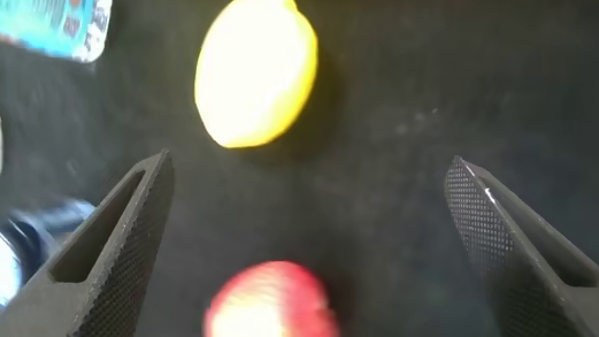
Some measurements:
Say the depth of pixel (521,335).
=> roughly 0.087 m
Tell me the distance between the camera and pixel (48,158).
=> roughly 0.263 m
please estimate depth for pixel (365,8)
=> roughly 0.229 m
